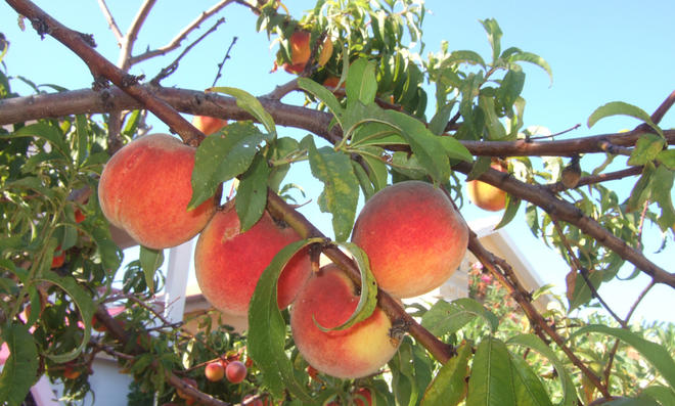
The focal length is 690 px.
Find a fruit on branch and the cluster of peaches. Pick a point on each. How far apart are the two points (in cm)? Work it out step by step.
Fruit on branch: pixel (153, 191), depth ≈ 43.0 cm
Cluster of peaches: pixel (239, 257), depth ≈ 43.9 cm
Gap across the image ≈ 6.7 cm
Depth gap = 43.9 - 43.0 = 0.9 cm
Distance = √(gap across the image² + depth gap²) = √(6.7² + 0.9²) = 6.8 cm
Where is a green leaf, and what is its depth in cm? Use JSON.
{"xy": [274, 328], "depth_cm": 37.8}
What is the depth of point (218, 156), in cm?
37.6
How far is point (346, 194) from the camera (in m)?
0.38
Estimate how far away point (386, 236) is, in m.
0.44
